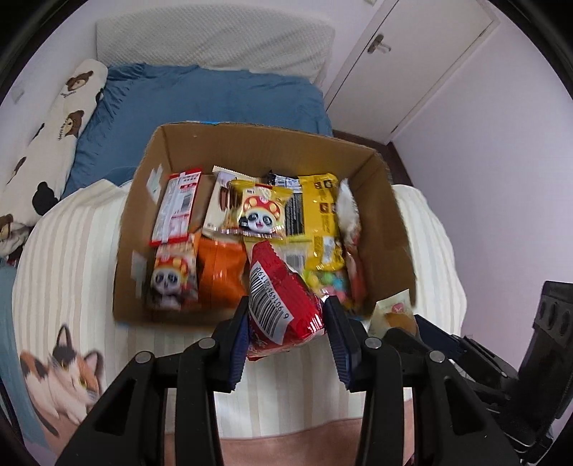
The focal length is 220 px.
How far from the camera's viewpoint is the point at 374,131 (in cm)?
185.5

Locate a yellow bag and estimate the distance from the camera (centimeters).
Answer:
(321,222), 31.1 centimeters

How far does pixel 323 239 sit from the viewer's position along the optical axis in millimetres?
303

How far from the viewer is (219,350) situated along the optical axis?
0.074 metres

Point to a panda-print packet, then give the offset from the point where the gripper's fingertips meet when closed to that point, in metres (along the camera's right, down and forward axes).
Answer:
[260, 212], offset (-0.031, -0.073, 0.131)

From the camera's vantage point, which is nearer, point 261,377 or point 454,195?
point 261,377

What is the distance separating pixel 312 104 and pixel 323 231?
1048 millimetres

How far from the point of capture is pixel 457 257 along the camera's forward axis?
137.7cm

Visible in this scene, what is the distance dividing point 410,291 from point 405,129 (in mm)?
2213

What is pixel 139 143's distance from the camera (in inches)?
25.91

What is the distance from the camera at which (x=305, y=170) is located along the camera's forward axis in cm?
34.2

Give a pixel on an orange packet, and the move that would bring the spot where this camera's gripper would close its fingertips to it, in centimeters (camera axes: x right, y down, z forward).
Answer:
(218, 272), offset (-7.8, -0.1, 11.4)

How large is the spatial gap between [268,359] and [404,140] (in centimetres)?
231.4

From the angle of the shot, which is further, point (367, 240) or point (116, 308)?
point (367, 240)

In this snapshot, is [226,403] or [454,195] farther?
[454,195]

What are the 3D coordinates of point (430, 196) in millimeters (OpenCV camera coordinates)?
(1299, -423, 1633)

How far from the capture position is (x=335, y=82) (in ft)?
4.335

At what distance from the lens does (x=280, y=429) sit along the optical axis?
239 mm

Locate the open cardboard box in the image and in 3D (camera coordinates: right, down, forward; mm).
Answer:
[376,201], at (138, -65, 311)

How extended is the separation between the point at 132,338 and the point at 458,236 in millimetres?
1980

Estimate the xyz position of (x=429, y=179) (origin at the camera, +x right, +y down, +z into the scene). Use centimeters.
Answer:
(129.5, -57.7, 161.5)

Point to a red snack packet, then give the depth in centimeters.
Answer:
[283, 305], 10.6 centimeters
